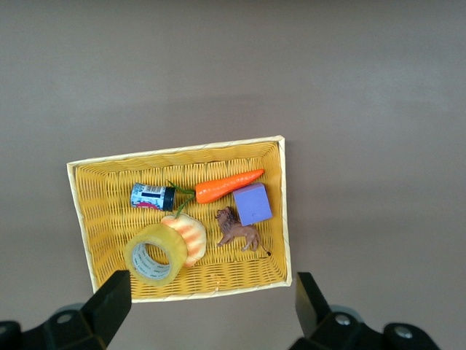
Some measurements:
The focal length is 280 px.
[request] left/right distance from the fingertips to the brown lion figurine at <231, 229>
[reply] Right 0.009 m.
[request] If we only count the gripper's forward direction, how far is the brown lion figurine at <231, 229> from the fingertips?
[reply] Around 0.382 m.
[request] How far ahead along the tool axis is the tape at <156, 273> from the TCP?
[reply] Around 0.373 m.
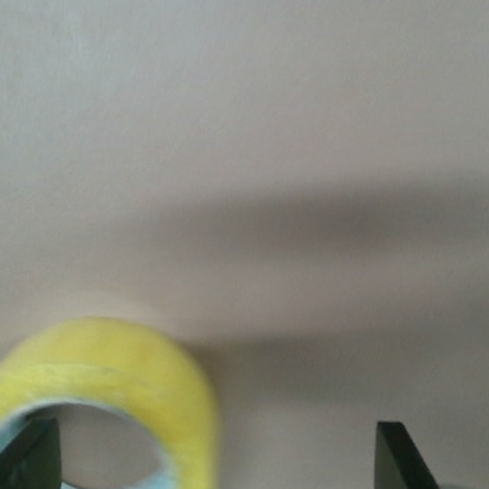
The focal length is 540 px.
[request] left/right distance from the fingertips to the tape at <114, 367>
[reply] Left 0.043 m.
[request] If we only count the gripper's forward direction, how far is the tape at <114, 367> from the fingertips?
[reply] Around 0.038 m.
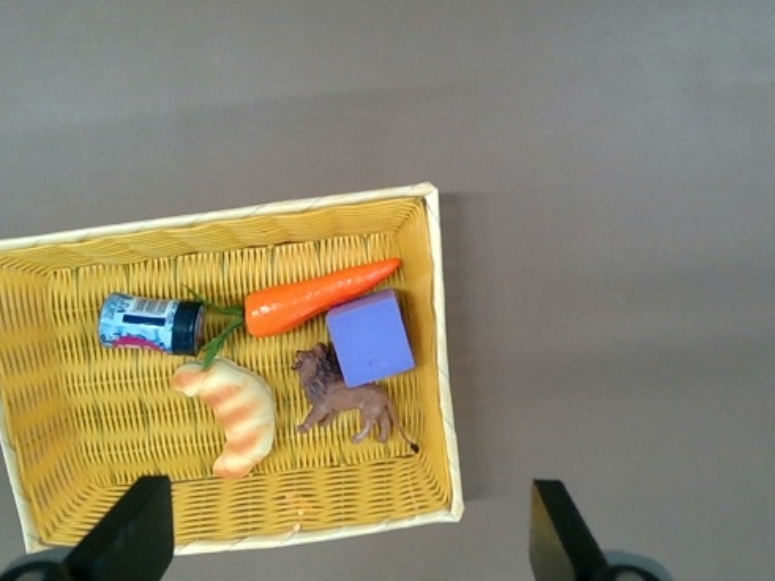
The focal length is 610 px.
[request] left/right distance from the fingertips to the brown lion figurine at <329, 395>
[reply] Left 0.046 m.
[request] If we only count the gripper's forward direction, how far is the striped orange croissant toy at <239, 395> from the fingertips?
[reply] Around 0.360 m.
